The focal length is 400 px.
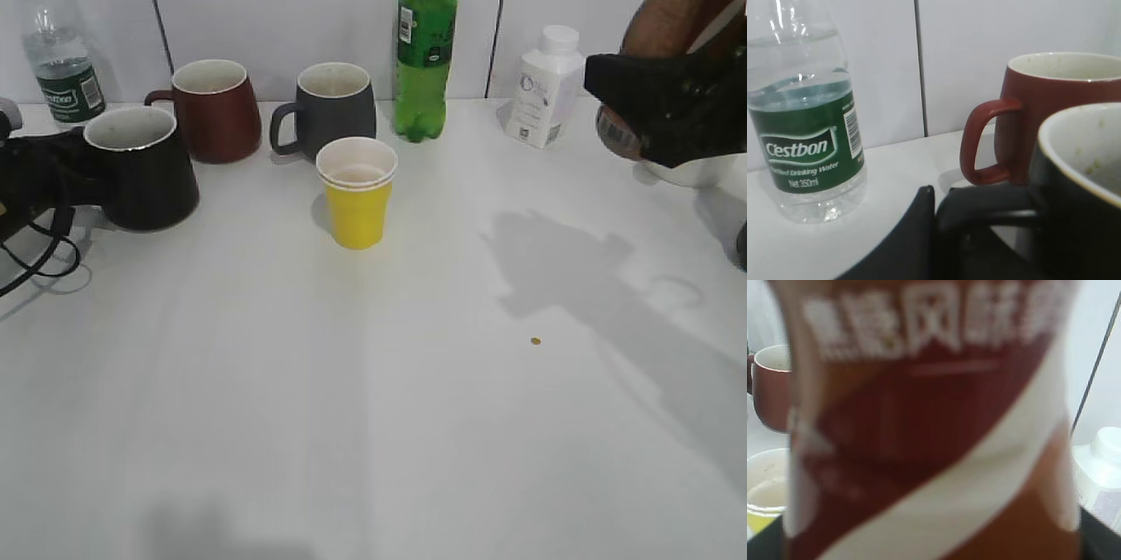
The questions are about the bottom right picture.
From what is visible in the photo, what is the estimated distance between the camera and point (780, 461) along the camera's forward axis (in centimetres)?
33.1

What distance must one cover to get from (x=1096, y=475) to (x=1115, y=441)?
32 mm

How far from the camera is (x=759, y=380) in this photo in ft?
1.453

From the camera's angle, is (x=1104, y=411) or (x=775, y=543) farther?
(x=1104, y=411)

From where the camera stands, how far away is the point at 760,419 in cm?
46.5

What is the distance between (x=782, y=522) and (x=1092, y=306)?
41.3 centimetres

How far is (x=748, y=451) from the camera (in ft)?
1.379

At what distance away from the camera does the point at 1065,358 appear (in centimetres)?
45.9

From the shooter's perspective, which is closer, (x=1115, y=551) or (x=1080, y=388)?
(x=1115, y=551)

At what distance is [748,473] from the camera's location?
30.3cm

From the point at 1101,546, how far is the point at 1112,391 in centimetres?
40.6

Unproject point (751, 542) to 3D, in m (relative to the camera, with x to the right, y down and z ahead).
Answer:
(-0.038, 0.026, 0.085)

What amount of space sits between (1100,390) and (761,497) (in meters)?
0.362

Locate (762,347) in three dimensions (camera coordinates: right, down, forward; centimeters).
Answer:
(-26.5, -11.2, 63.2)

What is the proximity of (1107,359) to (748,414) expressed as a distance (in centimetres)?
41.3

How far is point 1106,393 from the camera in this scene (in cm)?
45.2

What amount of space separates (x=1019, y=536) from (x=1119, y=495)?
0.993 feet

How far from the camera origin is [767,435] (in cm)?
45.4

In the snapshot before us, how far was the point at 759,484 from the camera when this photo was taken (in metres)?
0.309

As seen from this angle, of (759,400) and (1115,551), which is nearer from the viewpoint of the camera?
(1115,551)

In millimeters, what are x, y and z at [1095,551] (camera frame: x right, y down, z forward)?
(31, 26, 78)
